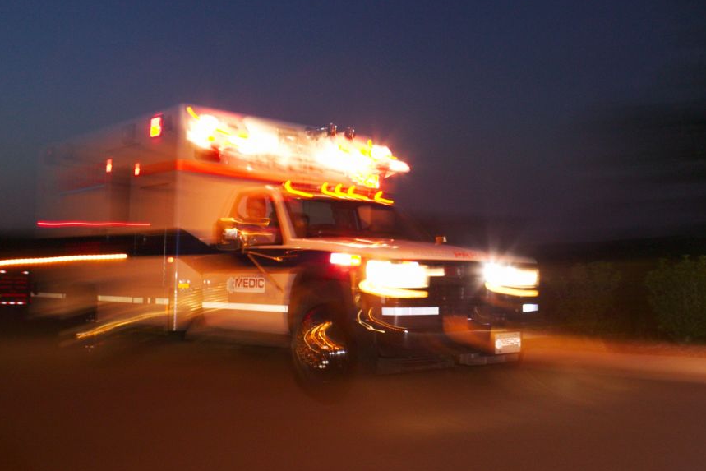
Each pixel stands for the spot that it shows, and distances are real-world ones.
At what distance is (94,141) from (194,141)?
239 centimetres

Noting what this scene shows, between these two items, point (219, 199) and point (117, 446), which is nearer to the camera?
point (117, 446)

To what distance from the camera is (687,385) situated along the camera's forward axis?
8754 mm

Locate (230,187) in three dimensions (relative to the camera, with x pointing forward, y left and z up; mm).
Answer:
(9360, 1421, 562)

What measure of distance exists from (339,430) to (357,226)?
3.18 m

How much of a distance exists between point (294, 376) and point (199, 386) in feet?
3.41

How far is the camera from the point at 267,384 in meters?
8.66

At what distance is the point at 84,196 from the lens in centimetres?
1083

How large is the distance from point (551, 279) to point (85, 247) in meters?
8.40

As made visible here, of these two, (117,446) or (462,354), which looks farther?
(462,354)

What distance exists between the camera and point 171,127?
910 centimetres

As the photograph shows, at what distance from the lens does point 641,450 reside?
5.92 meters

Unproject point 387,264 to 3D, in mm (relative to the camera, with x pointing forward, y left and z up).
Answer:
(7131, -305, -254)

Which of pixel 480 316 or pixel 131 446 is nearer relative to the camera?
pixel 131 446

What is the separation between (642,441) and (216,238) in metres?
4.56

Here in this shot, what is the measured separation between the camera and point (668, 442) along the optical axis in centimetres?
618

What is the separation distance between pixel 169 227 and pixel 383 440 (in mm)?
4015

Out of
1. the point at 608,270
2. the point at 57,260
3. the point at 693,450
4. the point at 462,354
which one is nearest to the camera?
the point at 693,450

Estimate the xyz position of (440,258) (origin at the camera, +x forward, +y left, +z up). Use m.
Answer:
(7.47, -0.81, -0.21)

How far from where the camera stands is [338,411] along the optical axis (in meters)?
7.24

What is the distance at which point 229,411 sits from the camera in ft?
23.6

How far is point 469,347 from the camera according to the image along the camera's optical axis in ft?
24.3

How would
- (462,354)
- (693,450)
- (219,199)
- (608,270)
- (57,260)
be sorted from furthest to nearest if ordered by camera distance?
1. (608,270)
2. (57,260)
3. (219,199)
4. (462,354)
5. (693,450)
